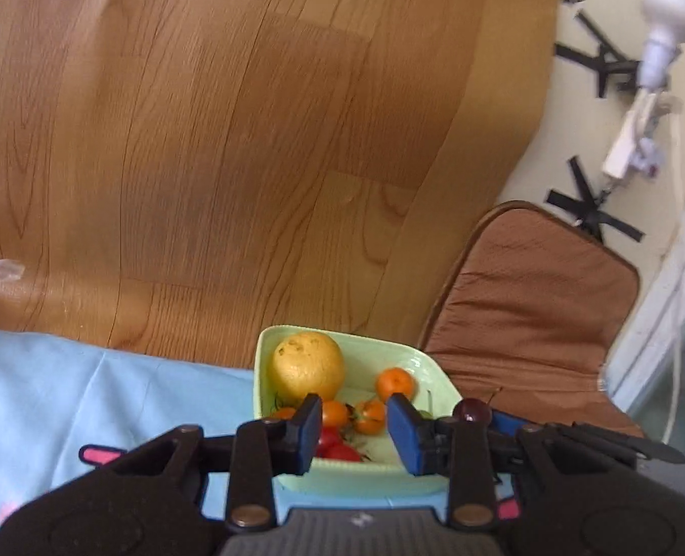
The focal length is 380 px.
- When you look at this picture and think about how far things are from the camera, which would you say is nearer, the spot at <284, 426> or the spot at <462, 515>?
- the spot at <462, 515>
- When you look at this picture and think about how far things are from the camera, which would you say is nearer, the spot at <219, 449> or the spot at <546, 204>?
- the spot at <219, 449>
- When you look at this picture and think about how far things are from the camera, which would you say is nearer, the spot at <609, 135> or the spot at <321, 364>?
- the spot at <321, 364>
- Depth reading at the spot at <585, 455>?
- 7 cm
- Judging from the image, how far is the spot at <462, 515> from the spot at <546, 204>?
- 42 cm
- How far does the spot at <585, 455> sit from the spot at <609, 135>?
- 46 cm
